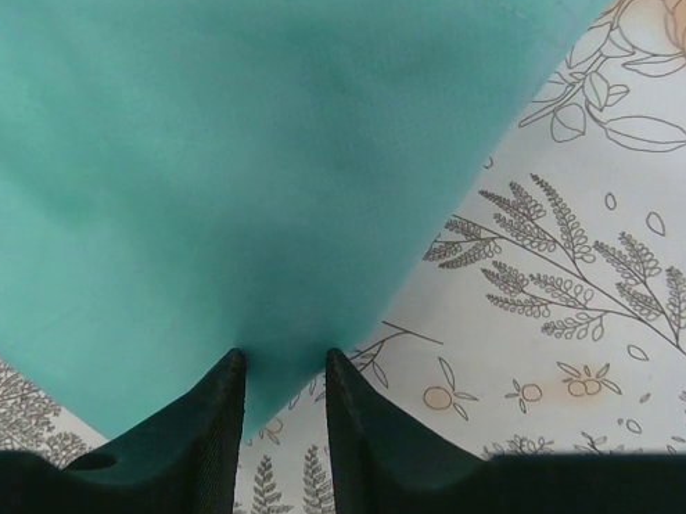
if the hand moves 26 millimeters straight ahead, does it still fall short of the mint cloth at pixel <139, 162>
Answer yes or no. Yes
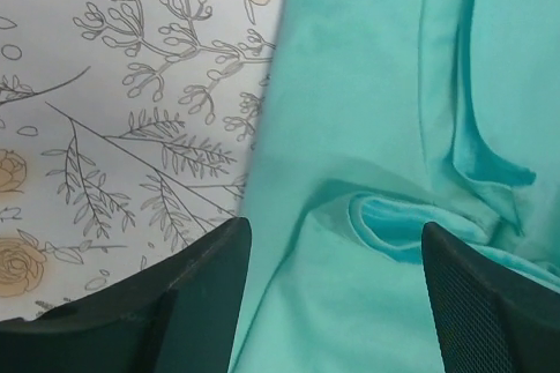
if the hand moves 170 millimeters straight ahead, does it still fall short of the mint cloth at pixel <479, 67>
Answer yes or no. No
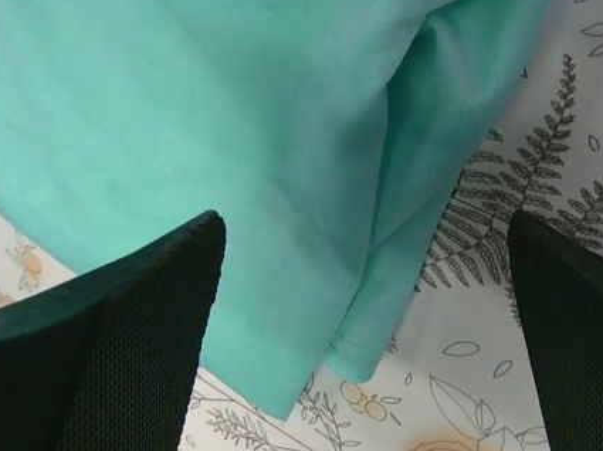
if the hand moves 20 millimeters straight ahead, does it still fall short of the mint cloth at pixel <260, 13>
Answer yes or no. Yes
